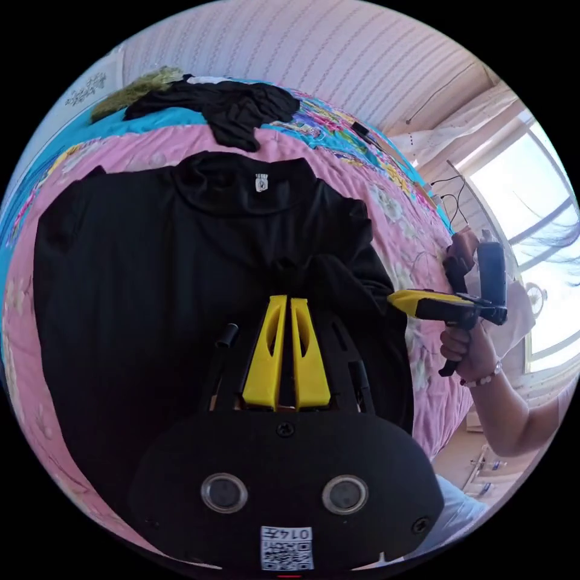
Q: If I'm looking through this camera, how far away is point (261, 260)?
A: Approximately 201 millimeters.
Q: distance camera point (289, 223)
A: Approximately 230 millimeters.
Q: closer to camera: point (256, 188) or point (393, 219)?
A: Point (256, 188).
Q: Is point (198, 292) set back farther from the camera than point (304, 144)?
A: No.
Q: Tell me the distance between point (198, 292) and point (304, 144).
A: Approximately 473 millimeters.
